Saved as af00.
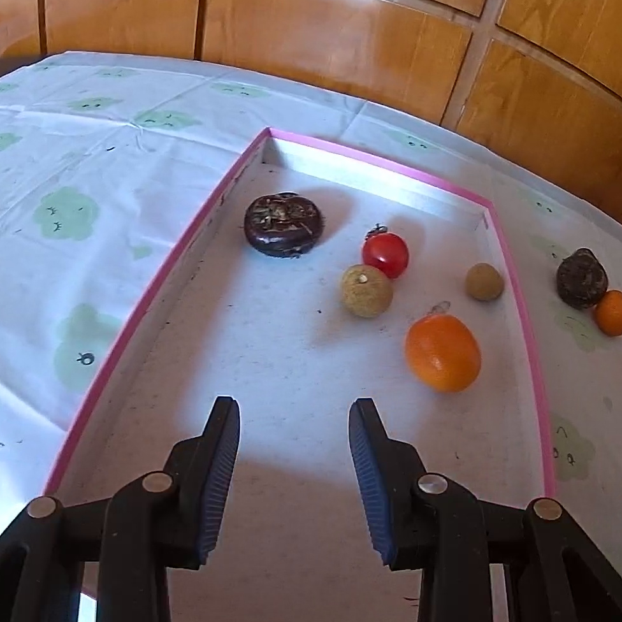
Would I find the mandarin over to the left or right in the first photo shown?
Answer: right
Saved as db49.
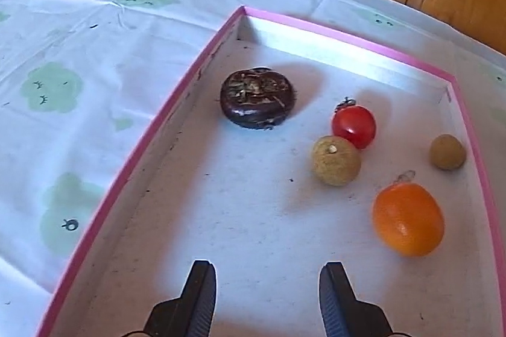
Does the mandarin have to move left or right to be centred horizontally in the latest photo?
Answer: left
